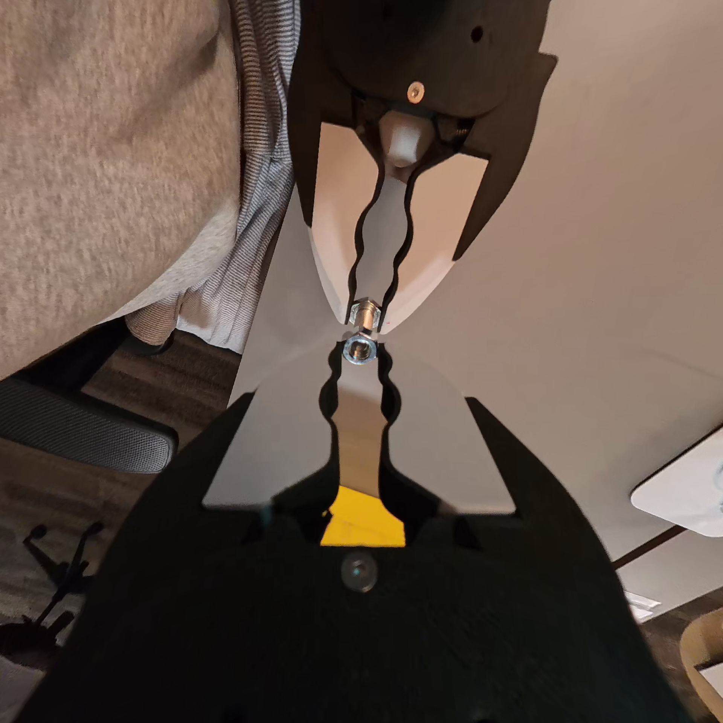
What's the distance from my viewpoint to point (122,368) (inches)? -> Roughly 47.8 inches
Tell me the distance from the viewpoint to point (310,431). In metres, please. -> Roughly 0.082 metres
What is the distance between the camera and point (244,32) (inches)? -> Roughly 8.8 inches
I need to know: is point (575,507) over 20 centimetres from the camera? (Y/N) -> N
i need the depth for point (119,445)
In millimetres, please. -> Roughly 323 millimetres
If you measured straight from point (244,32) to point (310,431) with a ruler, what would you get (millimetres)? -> Roughly 308 millimetres
